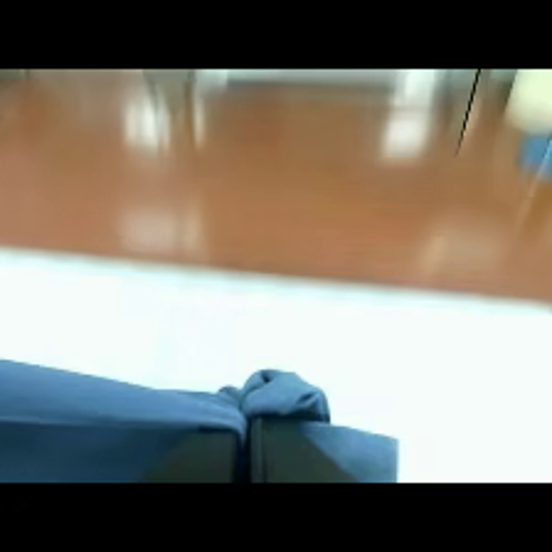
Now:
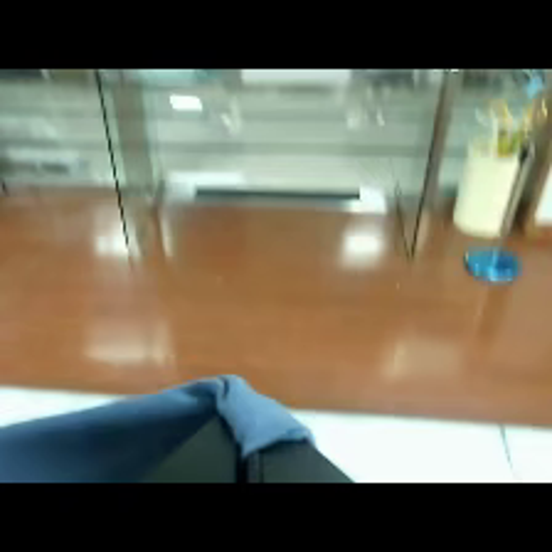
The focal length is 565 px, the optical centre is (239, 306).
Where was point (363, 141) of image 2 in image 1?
out of view
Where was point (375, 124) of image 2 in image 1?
out of view
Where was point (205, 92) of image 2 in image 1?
out of view
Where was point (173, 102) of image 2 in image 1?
out of view
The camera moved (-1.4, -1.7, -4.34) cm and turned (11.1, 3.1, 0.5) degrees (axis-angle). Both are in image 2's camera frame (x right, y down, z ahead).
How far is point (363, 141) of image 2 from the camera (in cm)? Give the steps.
Same point in image 1: out of view, so can't triangulate
Depth by eye ≈ 116.6 cm
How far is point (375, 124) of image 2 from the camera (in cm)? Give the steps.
Same point in image 1: out of view, so can't triangulate
Depth by eye ≈ 113.5 cm
